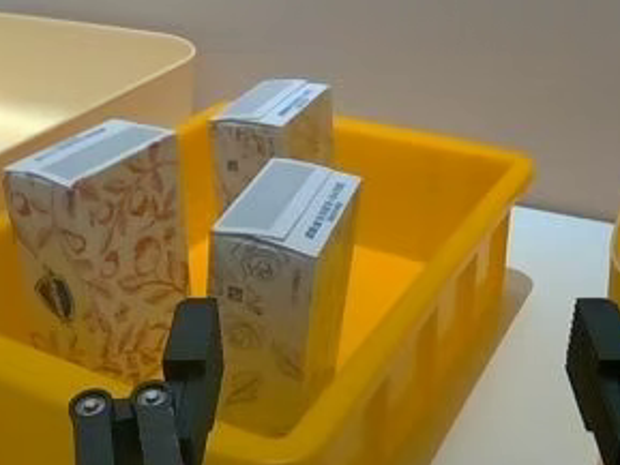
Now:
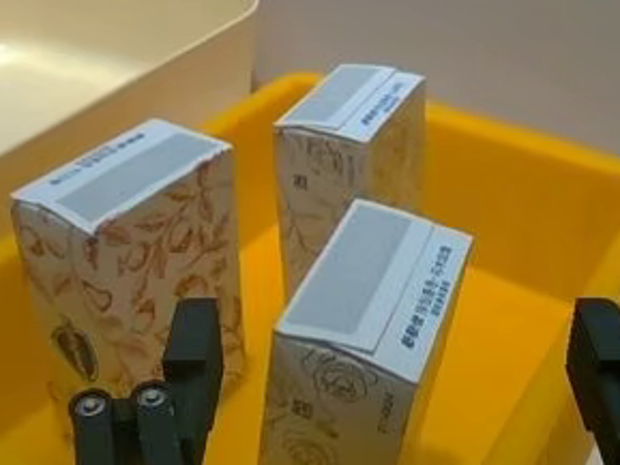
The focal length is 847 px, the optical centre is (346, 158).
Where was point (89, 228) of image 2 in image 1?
[67, 183]
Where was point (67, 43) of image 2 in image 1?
[26, 102]
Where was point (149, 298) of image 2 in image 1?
[113, 250]
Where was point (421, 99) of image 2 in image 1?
[328, 107]
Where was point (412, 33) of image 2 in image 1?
[328, 71]
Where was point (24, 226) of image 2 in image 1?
[14, 192]
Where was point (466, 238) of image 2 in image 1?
[356, 179]
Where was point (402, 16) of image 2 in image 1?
[318, 57]
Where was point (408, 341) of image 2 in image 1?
[310, 235]
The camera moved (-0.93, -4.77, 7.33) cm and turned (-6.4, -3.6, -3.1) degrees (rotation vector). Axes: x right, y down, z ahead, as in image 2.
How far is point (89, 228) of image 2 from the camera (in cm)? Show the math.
Same point in image 1: (67, 183)
Lens distortion: small
Corrected for the turn = (67, 183) rotated by (6.4, 3.6, 3.1) degrees = (126, 75)
Shift in y = 75 - 228 = -153 px
Pixels from centre = 75 - 158 = -83 px
Depth = (focal length * move down - pixels from centre * move ahead) / shift = (847 * (-4.77) - (-83) * 7.33) / (-153) = (-4040.19 - (-608.39)) / (-153) = -3431.8 / (-153) = 22.4 cm
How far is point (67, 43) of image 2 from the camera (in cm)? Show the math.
Same point in image 1: (26, 102)
Lens distortion: small
Corrected for the turn = (26, 102) rotated by (6.4, 3.6, 3.1) degrees = (87, -8)
Shift in y = -8 - 43 = -51 px
Pixels from centre = -8 - 158 = -166 px
Depth = (focal length * move down - pixels from centre * move ahead) / shift = (847 * (-4.77) - (-166) * 7.33) / (-51) = (-4040.19 - (-1216.78)) / (-51) = -2823.41 / (-51) = 55.4 cm
